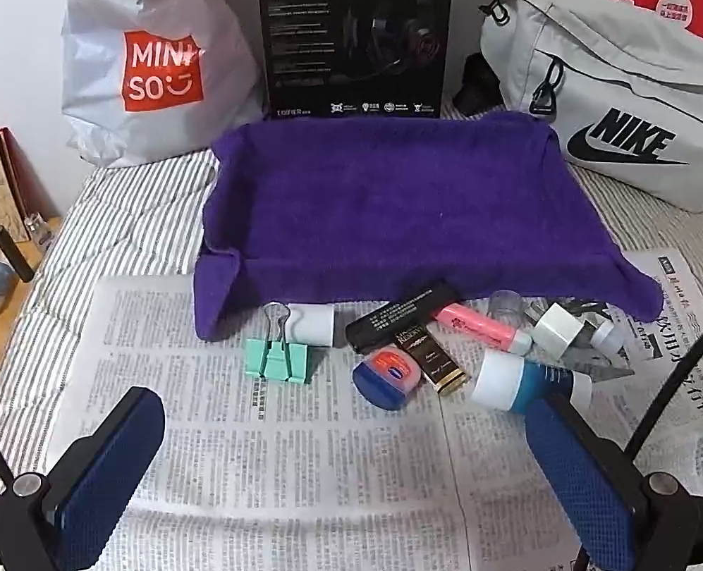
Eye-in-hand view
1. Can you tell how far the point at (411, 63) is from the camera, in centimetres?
The point at (411, 63) sits about 44.5 centimetres away.
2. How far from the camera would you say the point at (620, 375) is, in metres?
0.274 metres or so.
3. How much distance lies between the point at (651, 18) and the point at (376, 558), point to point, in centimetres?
I'd say 56.7 centimetres.
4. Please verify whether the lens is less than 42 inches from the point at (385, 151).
Yes.
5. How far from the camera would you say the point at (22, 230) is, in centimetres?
Maybe 61.2 centimetres.
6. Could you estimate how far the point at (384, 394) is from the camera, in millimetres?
Close to 257 millimetres.
